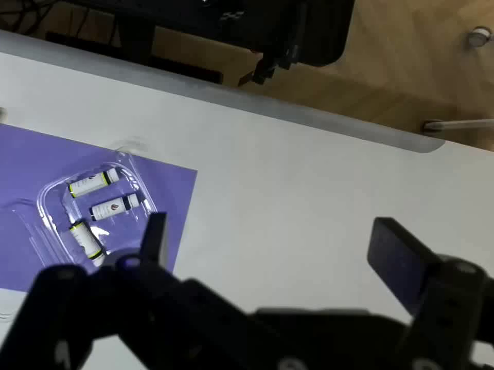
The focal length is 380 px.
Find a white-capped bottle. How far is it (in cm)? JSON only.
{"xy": [102, 179], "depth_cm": 59.9}
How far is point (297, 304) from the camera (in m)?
0.707
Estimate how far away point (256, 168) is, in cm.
66.6
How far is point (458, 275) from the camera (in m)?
0.112
